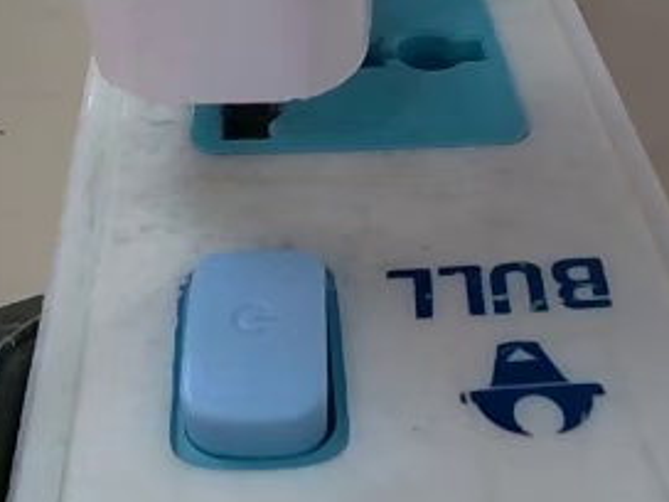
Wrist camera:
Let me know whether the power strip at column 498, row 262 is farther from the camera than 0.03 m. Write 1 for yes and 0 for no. 1
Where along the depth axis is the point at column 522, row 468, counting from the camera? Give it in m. 0.066 m
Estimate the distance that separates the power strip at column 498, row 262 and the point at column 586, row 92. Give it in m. 0.026 m
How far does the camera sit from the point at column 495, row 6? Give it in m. 0.106 m
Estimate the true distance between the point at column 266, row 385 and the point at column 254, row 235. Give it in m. 0.017 m
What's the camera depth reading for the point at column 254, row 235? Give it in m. 0.079 m
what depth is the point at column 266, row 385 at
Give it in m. 0.067 m
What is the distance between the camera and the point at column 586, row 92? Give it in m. 0.095 m
